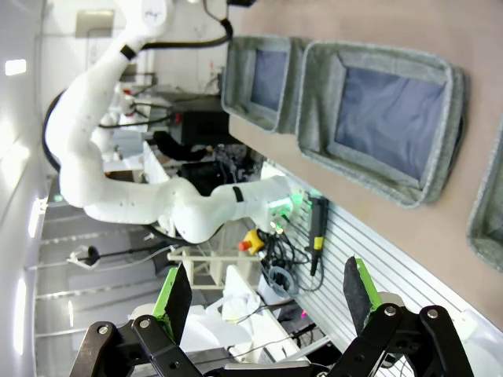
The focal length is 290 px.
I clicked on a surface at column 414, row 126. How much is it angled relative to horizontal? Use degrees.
1°
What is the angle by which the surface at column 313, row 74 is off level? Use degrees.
85°
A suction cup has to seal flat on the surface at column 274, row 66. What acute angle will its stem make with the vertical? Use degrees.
0°
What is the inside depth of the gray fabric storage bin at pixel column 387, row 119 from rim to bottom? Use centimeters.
8 centimetres
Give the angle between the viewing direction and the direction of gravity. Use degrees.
61°
